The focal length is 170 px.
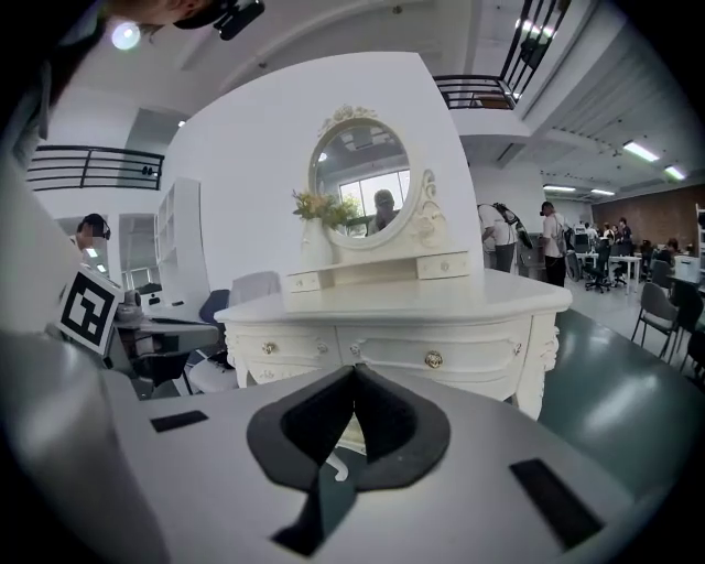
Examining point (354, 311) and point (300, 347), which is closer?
point (354, 311)

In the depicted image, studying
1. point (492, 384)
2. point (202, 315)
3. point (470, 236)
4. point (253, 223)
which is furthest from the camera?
point (202, 315)

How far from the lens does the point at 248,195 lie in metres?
0.880

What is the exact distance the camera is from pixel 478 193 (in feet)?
8.088

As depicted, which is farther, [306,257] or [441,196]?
[306,257]

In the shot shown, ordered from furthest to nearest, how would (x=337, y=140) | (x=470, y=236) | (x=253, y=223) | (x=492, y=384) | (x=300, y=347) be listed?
1. (x=253, y=223)
2. (x=337, y=140)
3. (x=470, y=236)
4. (x=300, y=347)
5. (x=492, y=384)

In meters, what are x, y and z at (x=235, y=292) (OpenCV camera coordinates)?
(-0.810, 0.050, 1.010)

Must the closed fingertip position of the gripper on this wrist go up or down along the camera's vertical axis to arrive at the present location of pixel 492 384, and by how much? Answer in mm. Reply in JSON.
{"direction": "down", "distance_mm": 139}

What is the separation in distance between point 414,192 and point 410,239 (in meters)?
0.188

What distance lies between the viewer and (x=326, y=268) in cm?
64.6

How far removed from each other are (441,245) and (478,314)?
0.430 m

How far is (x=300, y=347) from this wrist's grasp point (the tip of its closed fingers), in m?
0.328

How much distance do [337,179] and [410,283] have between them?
57.6 cm

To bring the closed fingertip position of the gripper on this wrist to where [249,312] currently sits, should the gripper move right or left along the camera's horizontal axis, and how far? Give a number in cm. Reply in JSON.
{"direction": "left", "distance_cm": 29.7}

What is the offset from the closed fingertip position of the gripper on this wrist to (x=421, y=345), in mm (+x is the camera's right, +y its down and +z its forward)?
(131, 56, 172)

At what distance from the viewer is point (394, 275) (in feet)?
2.047

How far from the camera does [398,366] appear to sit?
31.0 centimetres

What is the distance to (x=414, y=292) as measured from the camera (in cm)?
38.5

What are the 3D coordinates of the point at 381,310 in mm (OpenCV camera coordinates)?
(53, 45, 297)

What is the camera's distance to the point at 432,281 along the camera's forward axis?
1.568ft

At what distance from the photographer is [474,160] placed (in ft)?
7.170

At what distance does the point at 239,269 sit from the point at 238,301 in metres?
0.225

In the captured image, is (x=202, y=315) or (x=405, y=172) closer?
(x=405, y=172)

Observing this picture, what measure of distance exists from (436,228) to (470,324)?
45.7cm

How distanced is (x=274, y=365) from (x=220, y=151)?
1.658 m

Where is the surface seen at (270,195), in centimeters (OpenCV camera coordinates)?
(-46.3, -50.5, 81.6)

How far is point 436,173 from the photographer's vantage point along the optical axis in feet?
1.764
